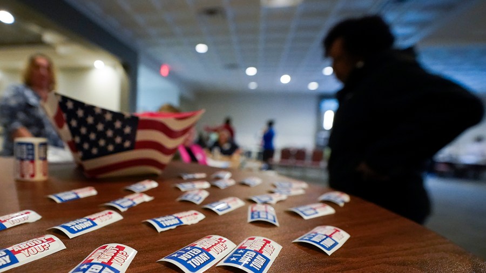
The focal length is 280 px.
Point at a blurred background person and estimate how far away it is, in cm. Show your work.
Pixel: (389, 117)
Edge pixels: (370, 16), (410, 219)
Span in the image = √((410 - 370)² + (219 - 16)²) = 207 px
Physical span ≈ 95.1 cm
Depth = focal length × physical span / span in the image = 280 × 95.1 / 207 = 128.6 cm
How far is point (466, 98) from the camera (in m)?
1.14
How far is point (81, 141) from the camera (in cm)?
98.1
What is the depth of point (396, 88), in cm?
125.1
